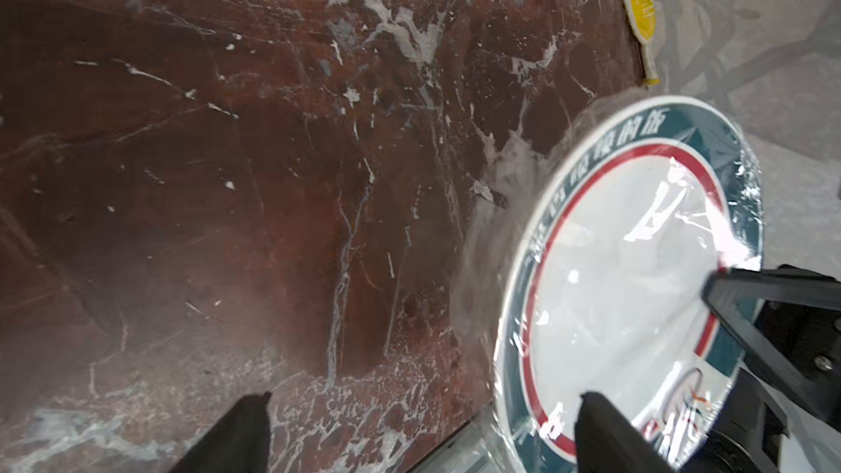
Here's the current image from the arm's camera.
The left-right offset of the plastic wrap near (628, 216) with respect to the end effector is 3.8 inches to the right.
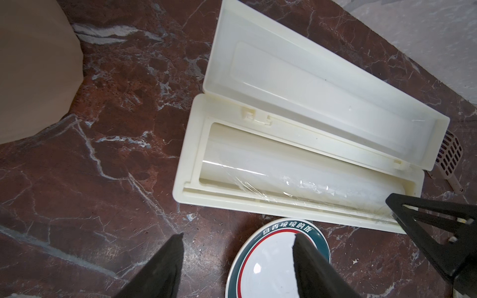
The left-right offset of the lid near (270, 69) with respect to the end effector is 1.3 inches to the right.
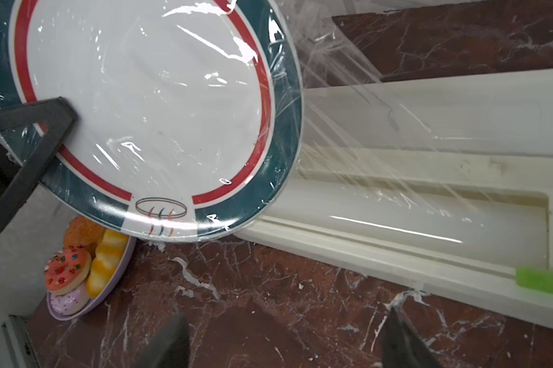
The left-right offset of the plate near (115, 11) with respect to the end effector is 3.2 inches to the left.
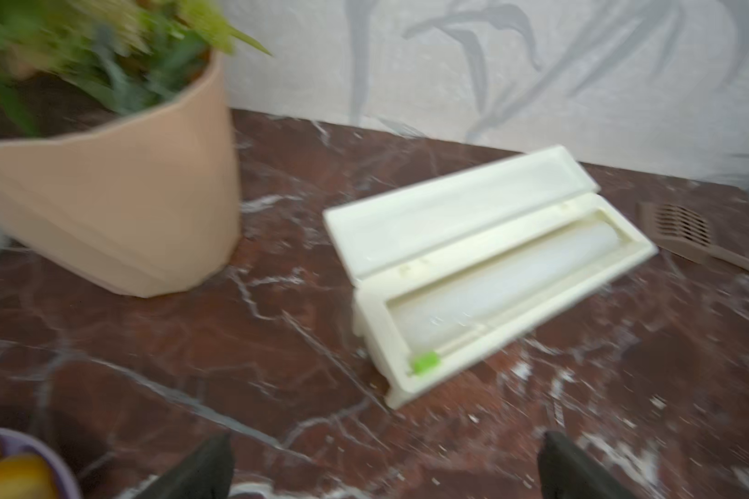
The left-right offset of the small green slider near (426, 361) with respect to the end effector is 1.3 inches to the right.
